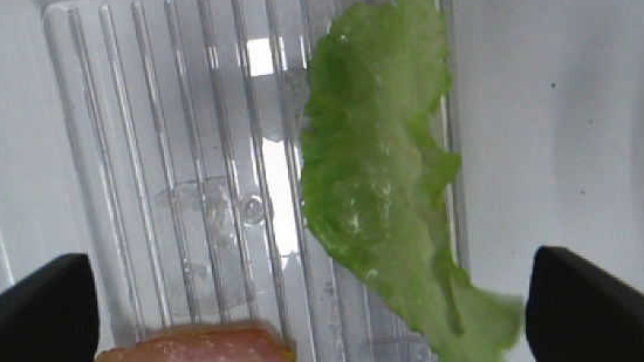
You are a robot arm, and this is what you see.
Q: remaining fingertip advance to the lettuce @ (377,176), in cm? Just the number.
A: 7.0
Q: which way to nudge the arm for the lettuce @ (377,176), left or right
A: right
